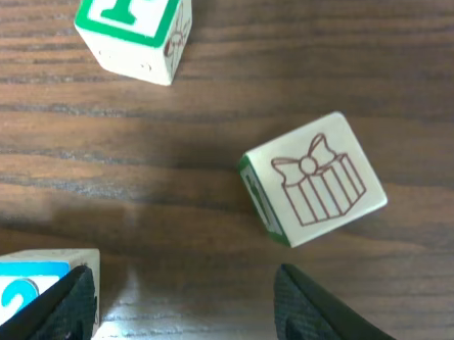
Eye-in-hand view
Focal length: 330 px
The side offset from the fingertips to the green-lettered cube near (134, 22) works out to 0.014 metres left.
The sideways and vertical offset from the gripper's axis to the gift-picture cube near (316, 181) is 0.038 metres right and 0.030 metres up.
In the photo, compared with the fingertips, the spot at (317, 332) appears lower.
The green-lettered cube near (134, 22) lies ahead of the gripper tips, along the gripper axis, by 0.039 metres.
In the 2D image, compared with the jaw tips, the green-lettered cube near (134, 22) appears higher.
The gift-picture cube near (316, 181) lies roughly 0.050 metres from the fingertips.
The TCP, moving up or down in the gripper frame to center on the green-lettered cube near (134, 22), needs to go 0.070 metres up.
